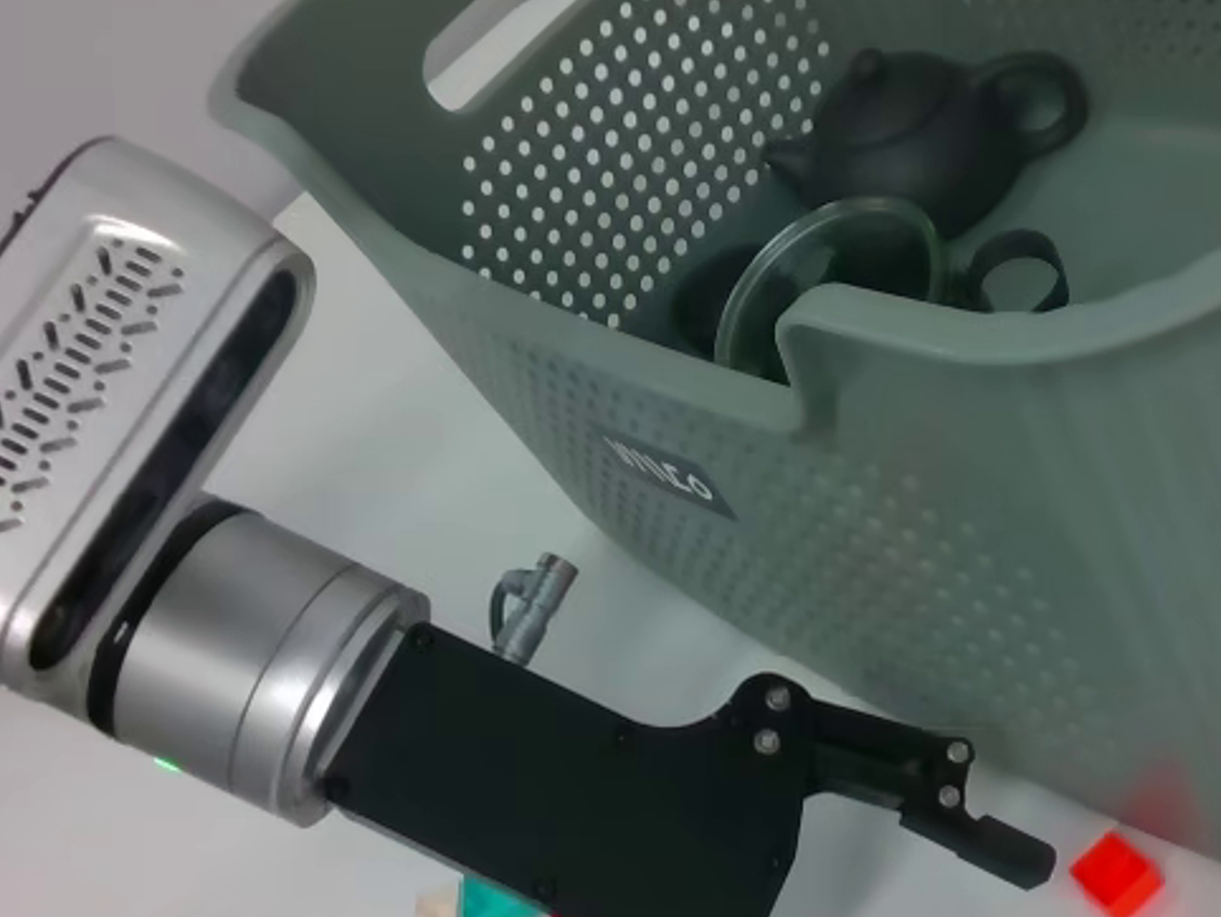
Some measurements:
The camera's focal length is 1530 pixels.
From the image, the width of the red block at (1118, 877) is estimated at 1.7 cm.
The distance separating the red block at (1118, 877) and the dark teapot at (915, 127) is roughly 29.5 cm.
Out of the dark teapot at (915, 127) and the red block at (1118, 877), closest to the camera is the red block.
